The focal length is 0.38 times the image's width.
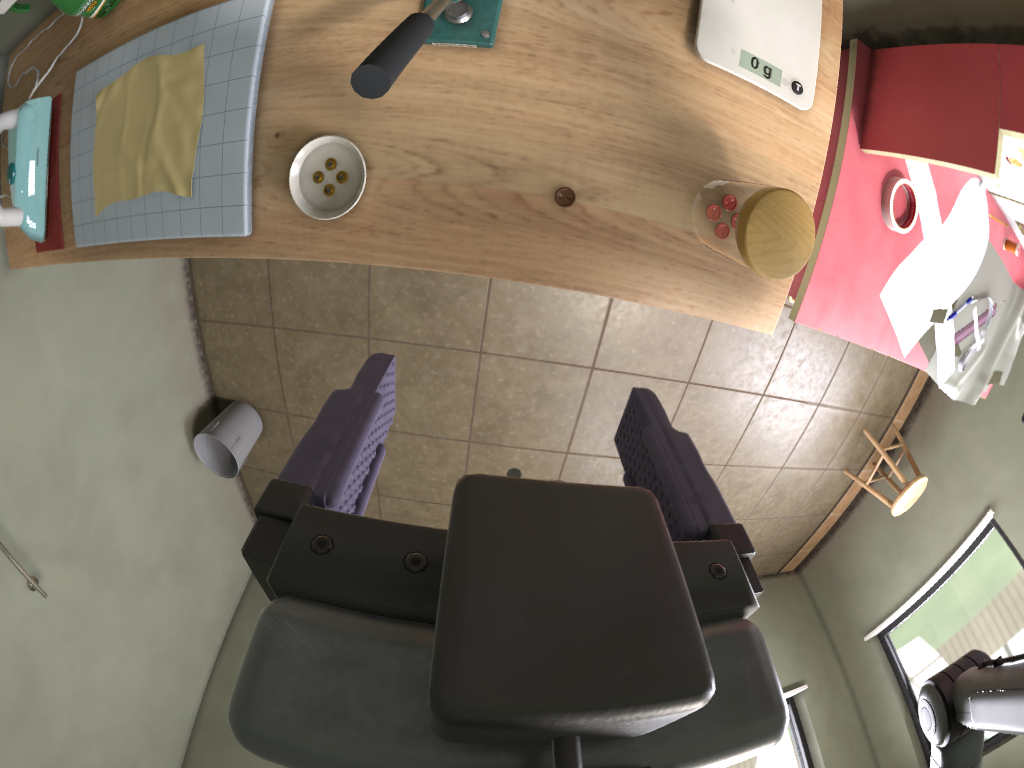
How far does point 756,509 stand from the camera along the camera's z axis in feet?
6.04

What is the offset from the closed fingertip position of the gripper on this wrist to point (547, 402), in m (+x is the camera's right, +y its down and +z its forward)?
(0.132, 0.062, 1.293)

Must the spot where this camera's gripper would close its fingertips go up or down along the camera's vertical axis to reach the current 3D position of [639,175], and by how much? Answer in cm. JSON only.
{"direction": "up", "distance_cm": 23.2}

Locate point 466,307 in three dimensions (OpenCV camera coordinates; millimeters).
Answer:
(-149, -250, 1260)

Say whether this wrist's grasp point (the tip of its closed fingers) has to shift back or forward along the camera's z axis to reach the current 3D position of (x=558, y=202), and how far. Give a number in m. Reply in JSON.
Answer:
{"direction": "forward", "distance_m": 0.225}

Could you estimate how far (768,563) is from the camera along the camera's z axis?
2190mm

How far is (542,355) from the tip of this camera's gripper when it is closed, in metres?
1.20

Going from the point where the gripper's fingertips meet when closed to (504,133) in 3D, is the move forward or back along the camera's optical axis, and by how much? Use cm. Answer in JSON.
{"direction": "forward", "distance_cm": 19.0}

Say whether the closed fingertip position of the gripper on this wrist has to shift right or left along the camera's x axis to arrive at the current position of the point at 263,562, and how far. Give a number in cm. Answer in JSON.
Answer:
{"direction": "left", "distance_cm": 5.2}

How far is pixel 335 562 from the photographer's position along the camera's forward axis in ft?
0.19

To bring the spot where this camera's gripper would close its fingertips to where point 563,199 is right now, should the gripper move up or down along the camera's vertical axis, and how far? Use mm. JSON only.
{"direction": "up", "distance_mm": 202}

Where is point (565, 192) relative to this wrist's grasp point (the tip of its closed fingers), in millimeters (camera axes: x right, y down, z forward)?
(57, -209, 221)

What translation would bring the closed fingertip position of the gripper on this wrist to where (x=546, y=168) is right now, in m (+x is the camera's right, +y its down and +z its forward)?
(0.036, -0.232, 0.209)

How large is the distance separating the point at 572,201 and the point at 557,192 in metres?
0.02

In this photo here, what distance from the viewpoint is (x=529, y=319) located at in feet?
4.21

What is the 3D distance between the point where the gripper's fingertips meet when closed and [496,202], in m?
0.30

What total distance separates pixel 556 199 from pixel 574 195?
20 millimetres

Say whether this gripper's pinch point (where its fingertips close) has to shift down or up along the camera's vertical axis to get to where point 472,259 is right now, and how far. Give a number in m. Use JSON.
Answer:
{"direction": "up", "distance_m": 0.145}

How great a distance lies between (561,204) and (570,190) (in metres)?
0.02

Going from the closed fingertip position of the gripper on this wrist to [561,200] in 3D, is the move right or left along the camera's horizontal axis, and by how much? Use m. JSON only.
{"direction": "right", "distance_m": 0.053}
